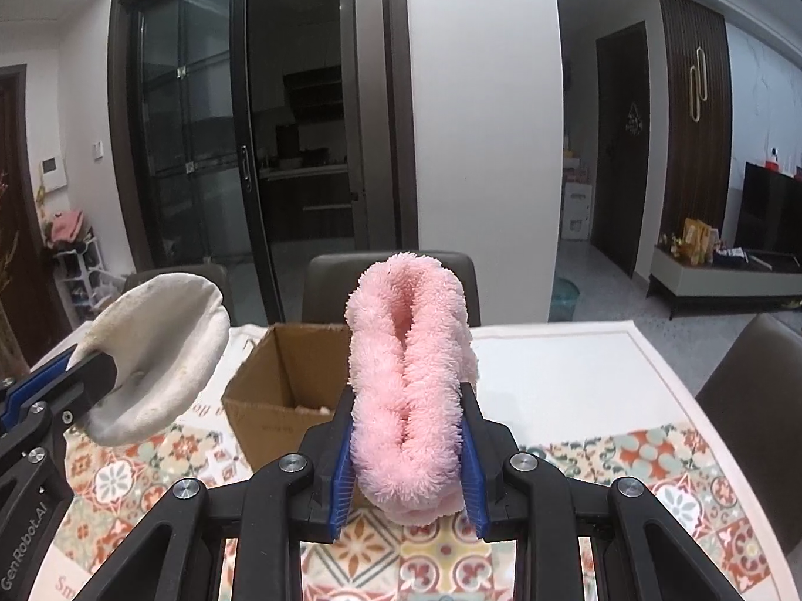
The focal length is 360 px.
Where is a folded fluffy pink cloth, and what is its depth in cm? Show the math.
Position in the image: (410, 383)
Opposite edges: (355, 392), (459, 387)
Span in pixels = √((459 - 355)² + (392 - 387)²) = 104 px
Physical span ≈ 3.0 cm
Distance from the camera = focal length · physical span / span in pixels = 360 · 3.0 / 104 = 10.4 cm
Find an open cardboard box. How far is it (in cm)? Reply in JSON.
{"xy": [284, 394], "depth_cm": 43.5}
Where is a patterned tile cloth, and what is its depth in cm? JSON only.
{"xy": [606, 471], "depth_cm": 35.6}
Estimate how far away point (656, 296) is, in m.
2.22
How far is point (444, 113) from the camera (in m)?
1.23
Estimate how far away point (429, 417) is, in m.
0.09
